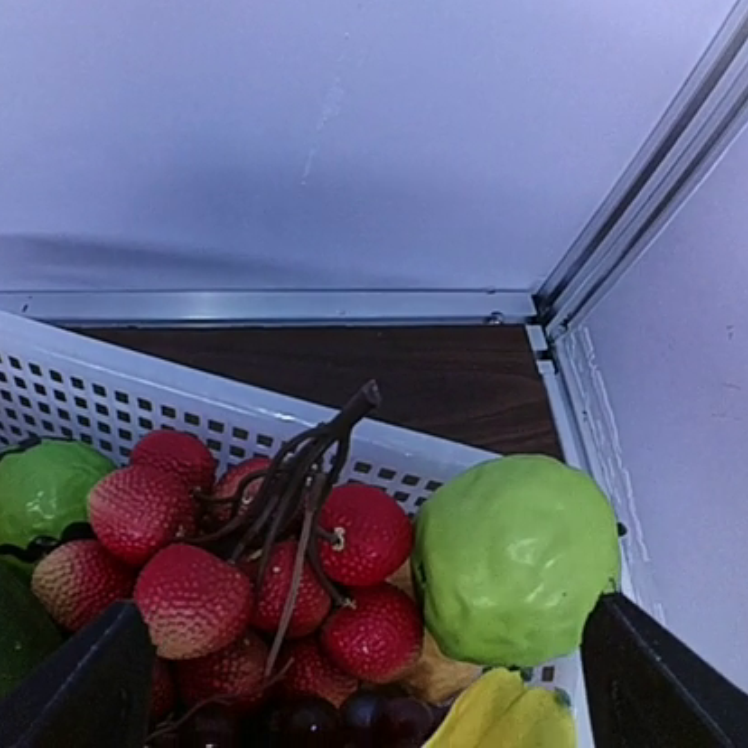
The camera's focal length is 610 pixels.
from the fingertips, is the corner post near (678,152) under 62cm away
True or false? true
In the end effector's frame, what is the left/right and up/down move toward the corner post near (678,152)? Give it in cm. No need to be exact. To line the gripper up with the corner post near (678,152) in its own frame, it should move 18cm to the right and 4cm up.
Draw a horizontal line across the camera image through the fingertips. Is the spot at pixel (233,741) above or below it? In the camera image, the spot at pixel (233,741) is below the fingertips.
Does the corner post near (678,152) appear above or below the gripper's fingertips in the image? In the image, the corner post near (678,152) is above the gripper's fingertips.
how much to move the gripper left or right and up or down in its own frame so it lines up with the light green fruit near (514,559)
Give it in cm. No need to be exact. To center the light green fruit near (514,559) on the tool axis, the gripper moves 5cm to the right and 5cm down.
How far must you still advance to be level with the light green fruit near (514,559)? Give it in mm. The remaining forward travel before the fingers are even with the light green fruit near (514,559) is 67mm.
